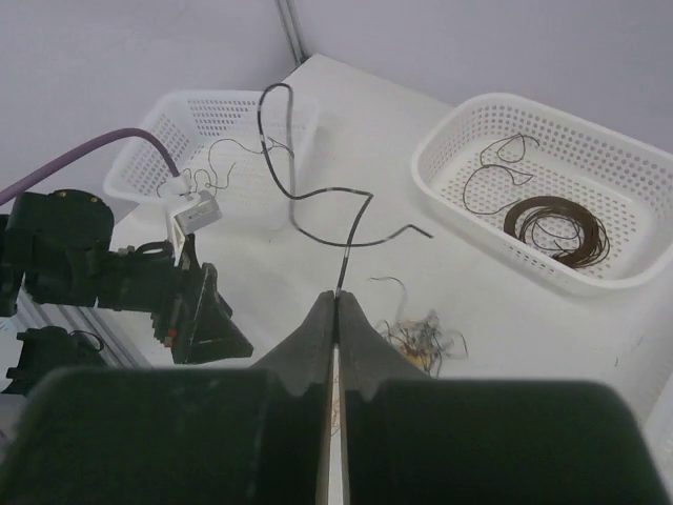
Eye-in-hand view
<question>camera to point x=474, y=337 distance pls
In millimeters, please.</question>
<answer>The depth is 564 millimeters.</answer>
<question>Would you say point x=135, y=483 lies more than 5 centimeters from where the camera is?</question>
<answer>no</answer>
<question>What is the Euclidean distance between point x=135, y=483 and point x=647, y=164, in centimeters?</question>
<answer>approx 72.2 centimeters</answer>
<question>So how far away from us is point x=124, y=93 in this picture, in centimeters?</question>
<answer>The camera is 74.4 centimeters from point x=124, y=93.</answer>
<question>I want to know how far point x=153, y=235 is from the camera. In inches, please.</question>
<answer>Somewhere near 30.2 inches.</answer>
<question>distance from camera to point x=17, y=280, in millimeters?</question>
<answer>The depth is 326 millimeters.</answer>
